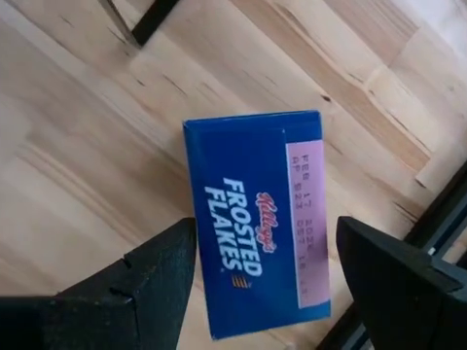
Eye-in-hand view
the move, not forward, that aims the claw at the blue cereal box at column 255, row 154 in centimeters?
0.6 cm left, 2.8 cm up.

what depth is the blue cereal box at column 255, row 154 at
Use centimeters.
About 9.5 cm.

